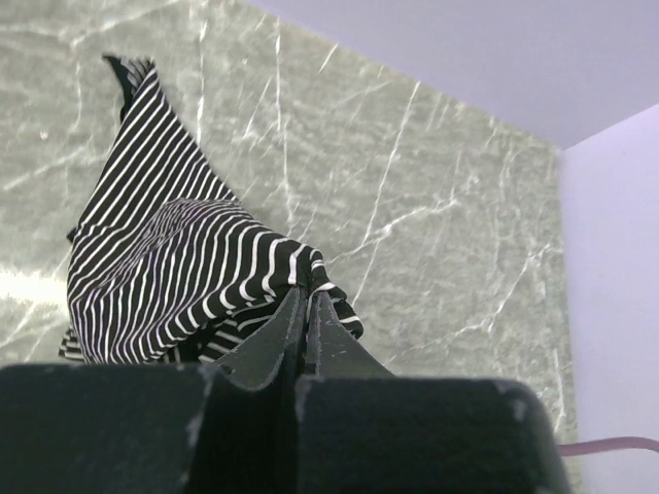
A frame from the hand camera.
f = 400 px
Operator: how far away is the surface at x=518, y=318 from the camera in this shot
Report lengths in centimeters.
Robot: 62.4
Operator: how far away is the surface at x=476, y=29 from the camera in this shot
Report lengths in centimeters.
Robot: 56.1
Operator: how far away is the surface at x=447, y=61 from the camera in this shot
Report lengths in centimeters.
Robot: 62.0
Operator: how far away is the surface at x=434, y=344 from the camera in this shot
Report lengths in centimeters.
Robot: 54.4
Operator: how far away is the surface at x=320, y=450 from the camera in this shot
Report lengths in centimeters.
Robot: 3.0
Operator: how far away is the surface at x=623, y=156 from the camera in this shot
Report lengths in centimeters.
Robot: 68.1
